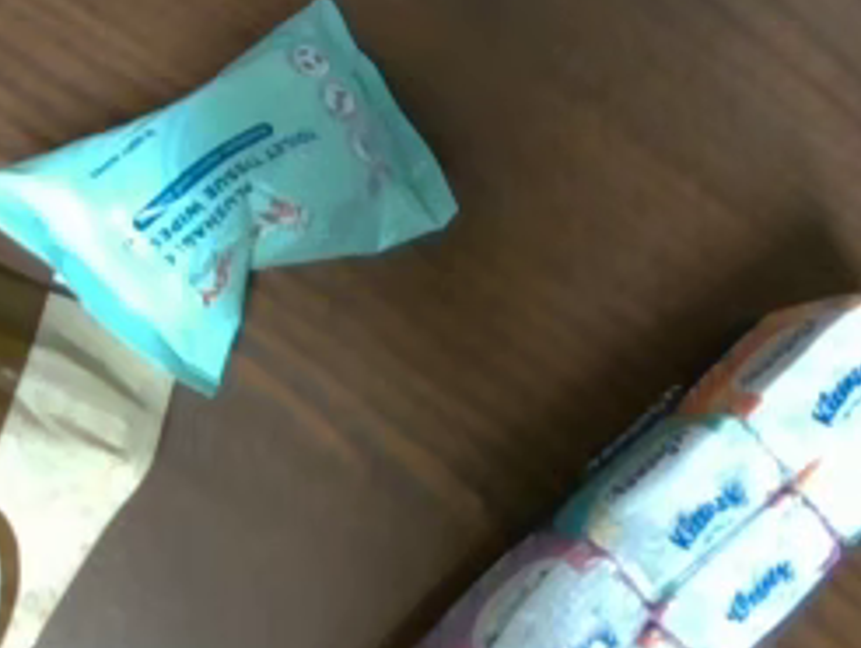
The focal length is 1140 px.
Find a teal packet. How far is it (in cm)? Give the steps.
Position in the image: (271, 176)
Edge pixels: (78, 297), (387, 91)
Span in the image = sqrt((387 - 78)^2 + (297 - 91)^2) = 371 px
Real span ≈ 11.5 cm
Distance from the camera = focal length * real span / span in the image = 1140 * 11.5 / 371 = 35.3 cm
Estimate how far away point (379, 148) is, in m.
0.346
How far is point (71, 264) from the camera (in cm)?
32.1
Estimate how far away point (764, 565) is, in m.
0.316
